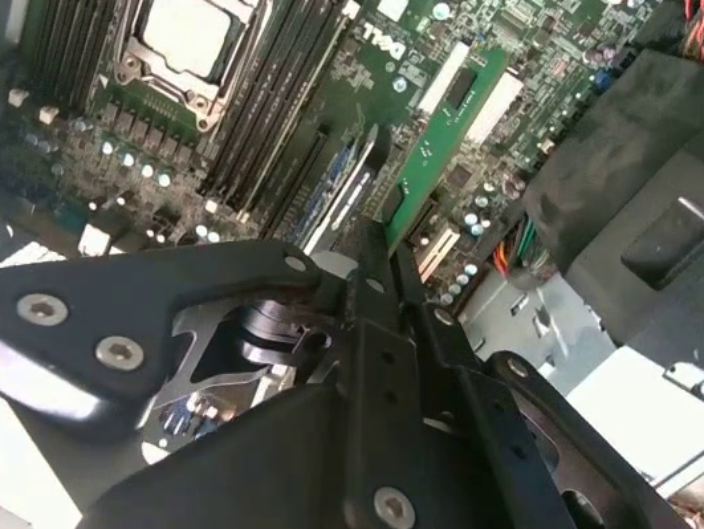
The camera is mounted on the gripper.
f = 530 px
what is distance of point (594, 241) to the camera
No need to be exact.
0.22 metres
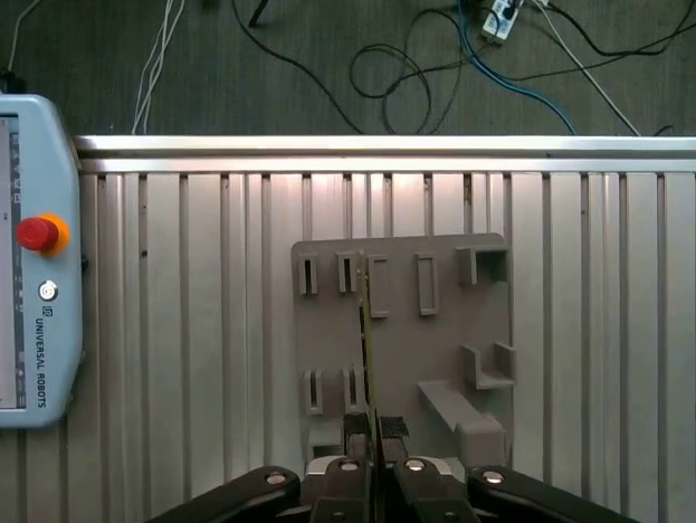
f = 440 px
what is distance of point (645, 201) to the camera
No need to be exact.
0.44 metres
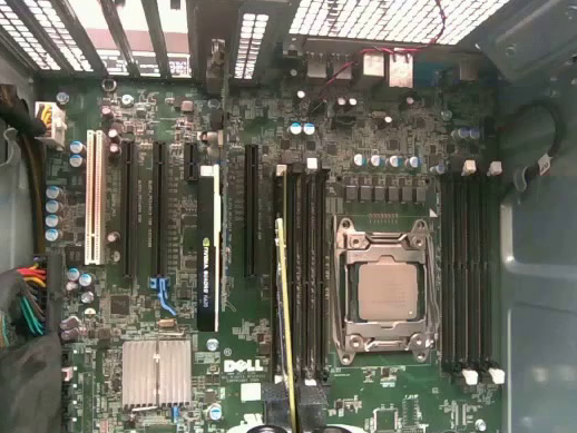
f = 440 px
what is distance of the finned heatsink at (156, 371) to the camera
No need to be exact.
0.28 metres
